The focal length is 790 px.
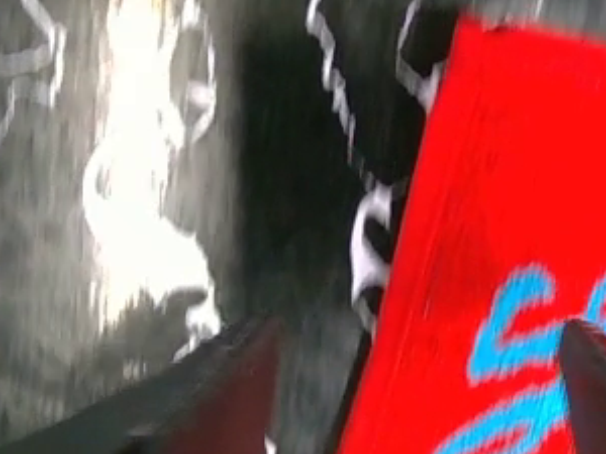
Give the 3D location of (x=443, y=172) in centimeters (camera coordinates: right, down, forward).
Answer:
(2.8, -1.1, 15.5)

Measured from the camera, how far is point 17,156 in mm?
165

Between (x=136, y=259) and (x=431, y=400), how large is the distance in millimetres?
70

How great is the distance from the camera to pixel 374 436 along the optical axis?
0.575 ft

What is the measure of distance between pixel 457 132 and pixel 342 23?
1.21 inches

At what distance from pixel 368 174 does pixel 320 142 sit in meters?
0.012

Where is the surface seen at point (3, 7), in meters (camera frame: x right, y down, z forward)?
(-0.055, -0.041, 0.156)

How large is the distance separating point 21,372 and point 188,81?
74mm

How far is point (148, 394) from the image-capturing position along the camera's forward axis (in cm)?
10.8

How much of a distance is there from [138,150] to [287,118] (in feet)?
0.100

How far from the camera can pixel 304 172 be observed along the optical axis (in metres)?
0.164

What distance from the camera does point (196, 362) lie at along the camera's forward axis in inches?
4.82

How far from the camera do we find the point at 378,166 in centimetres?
16.3

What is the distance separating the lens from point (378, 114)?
0.523 ft

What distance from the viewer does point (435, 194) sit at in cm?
15.7

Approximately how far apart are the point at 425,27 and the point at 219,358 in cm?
7.6

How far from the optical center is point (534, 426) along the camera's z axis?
0.568ft

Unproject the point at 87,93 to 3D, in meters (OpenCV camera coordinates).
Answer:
(-0.041, -0.026, 0.161)
